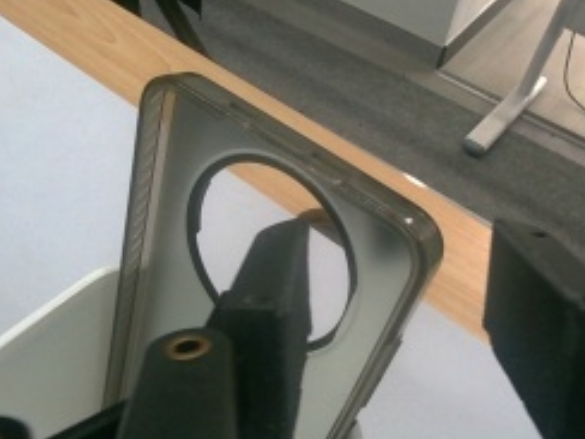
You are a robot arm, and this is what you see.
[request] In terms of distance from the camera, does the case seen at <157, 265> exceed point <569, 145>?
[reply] Nope.
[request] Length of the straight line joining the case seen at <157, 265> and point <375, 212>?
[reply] About 7.7 centimeters.
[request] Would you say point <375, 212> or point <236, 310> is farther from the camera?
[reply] Point <375, 212>.
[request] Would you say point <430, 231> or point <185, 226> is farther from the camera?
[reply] Point <185, 226>.
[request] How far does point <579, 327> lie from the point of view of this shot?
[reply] About 6.7 centimeters.
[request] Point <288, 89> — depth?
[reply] About 149.1 centimeters.
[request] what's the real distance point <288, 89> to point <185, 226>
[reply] About 139.5 centimeters.
